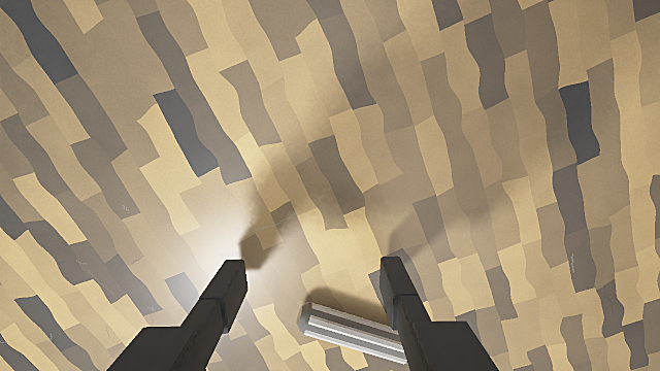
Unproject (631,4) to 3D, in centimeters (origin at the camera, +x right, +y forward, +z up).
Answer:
(14.2, 11.5, 8.5)

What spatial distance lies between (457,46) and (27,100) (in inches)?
8.34

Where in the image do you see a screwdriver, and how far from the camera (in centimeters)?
(350, 332), 14.0 centimeters

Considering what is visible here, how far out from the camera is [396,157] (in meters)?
0.131

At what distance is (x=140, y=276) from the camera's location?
14.7 cm

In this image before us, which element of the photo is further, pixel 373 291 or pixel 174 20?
pixel 373 291

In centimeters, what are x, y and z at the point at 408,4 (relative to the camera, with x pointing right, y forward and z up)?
(3.6, 11.3, 8.4)

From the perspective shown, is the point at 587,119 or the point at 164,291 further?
the point at 164,291

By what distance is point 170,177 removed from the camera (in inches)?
5.19

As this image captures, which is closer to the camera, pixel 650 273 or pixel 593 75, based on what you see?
pixel 593 75

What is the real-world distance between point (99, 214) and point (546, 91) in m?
0.246

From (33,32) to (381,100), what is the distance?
0.543 ft

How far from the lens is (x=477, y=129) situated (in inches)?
5.06

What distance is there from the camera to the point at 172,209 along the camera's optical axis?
13.6cm

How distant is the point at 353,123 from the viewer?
0.126m

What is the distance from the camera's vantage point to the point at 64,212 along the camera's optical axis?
13.6cm

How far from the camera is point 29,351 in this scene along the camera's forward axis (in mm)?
159

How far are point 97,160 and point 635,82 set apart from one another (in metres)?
0.279
